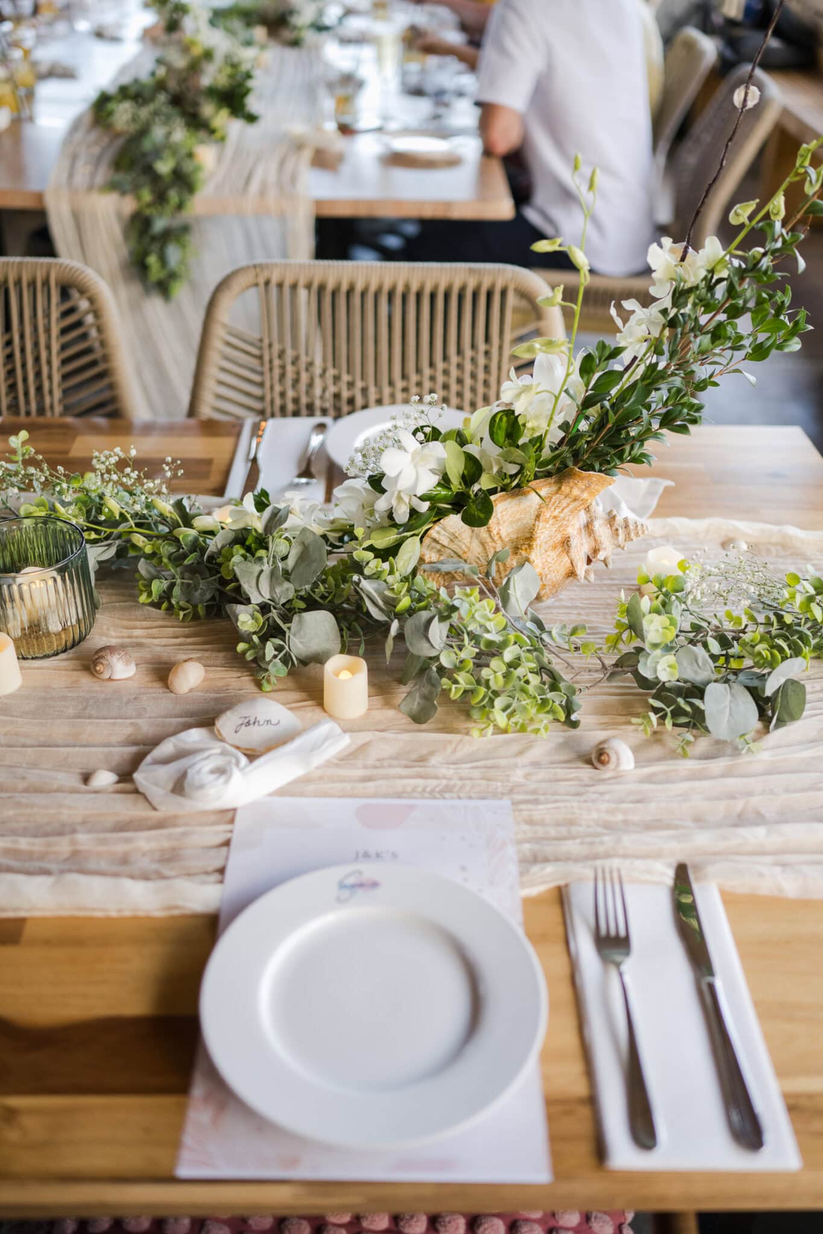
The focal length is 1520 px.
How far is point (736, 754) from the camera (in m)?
1.291
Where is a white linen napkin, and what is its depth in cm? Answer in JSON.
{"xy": [673, 1038], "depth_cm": 105.5}
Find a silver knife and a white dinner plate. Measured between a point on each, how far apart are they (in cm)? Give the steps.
Silver knife: at (717, 1017), depth ~ 106.6 cm
White dinner plate: at (373, 1006), depth ~ 105.5 cm
Difference in the image plane ~ 24.1 cm
Depth difference = 106.6 - 105.5 = 1.1 cm
Total distance = sqrt(difference in the image plane**2 + depth difference**2) = sqrt(24.1**2 + 1.1**2) = 24.1 cm
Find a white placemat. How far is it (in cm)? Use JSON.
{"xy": [357, 842], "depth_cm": 119.2}
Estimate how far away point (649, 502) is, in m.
1.684
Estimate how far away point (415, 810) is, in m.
1.226
